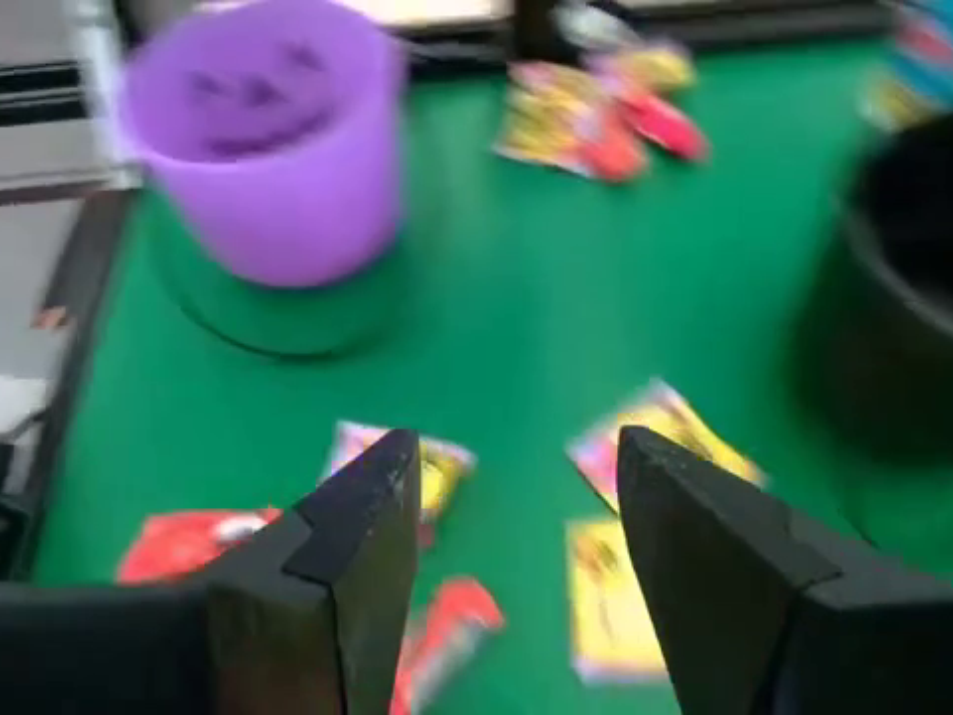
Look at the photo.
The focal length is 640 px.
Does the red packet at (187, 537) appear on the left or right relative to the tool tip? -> Left.
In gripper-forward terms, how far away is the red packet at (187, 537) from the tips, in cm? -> 19.0 cm.
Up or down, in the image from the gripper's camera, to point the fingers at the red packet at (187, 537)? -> Down.
